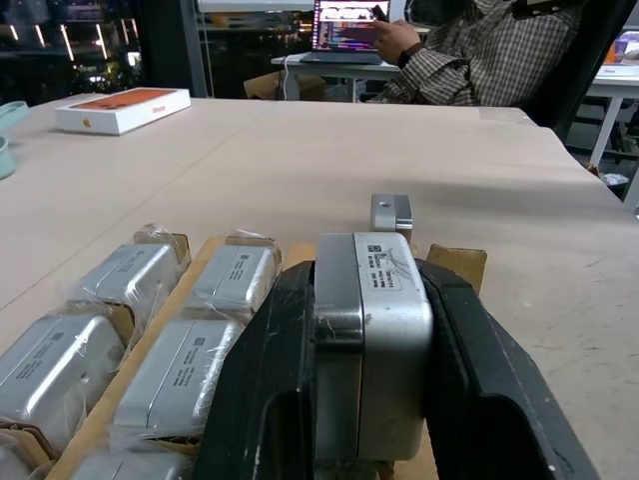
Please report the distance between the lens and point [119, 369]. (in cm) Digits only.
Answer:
12.8
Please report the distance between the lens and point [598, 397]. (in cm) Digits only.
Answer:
15.8
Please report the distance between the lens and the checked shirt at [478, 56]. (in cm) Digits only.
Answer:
81.0
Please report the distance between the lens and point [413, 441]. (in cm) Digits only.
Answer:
8.0
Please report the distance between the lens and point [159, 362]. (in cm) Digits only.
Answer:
11.3
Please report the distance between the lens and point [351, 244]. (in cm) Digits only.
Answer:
9.2
